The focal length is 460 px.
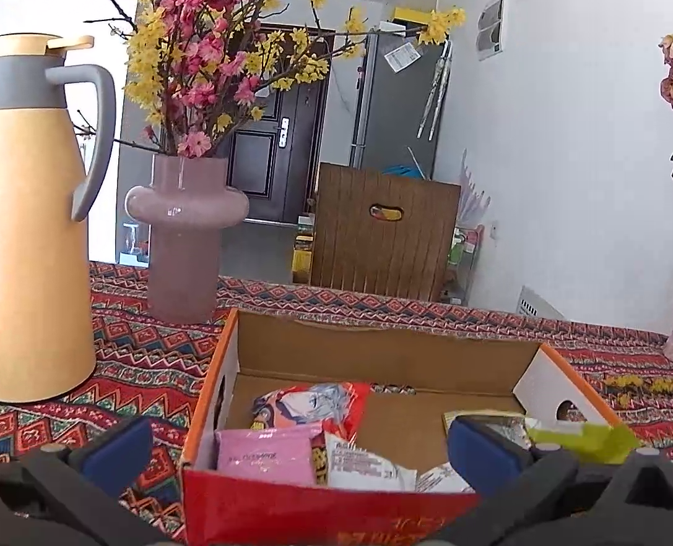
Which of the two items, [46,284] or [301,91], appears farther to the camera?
[301,91]

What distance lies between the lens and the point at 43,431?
29.3cm

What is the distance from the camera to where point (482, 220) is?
83.99 inches

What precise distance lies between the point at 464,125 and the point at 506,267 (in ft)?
3.633

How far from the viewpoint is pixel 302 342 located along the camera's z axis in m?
0.435

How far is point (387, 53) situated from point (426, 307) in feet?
8.669

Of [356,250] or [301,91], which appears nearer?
[356,250]

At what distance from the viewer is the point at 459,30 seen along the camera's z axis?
8.672ft

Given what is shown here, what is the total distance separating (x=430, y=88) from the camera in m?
2.933

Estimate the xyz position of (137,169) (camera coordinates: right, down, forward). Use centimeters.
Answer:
(-131.8, -71.1, 284.5)

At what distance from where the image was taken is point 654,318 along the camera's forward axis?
0.925 m

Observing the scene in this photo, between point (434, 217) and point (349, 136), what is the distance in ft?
11.117

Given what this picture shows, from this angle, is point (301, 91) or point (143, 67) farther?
point (301, 91)

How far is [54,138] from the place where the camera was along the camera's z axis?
0.988ft

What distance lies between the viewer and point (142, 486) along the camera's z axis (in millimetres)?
267

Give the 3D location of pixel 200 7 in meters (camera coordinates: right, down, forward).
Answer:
(-0.123, -0.255, 0.375)

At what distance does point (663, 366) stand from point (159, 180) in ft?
2.668
